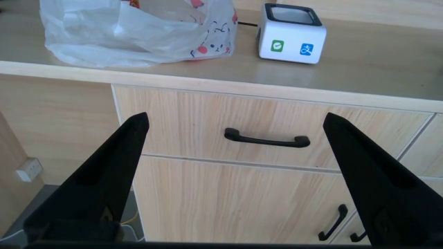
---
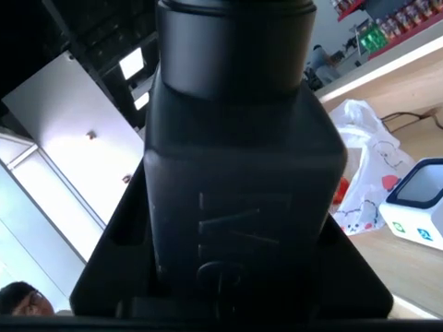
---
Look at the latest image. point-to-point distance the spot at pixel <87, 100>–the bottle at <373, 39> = 343.8cm
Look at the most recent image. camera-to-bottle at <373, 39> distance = 218.3cm
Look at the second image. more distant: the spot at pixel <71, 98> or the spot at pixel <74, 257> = the spot at pixel <71, 98>
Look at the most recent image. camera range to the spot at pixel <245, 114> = 6.1cm
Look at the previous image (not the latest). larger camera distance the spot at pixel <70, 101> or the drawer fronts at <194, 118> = the spot at pixel <70, 101>
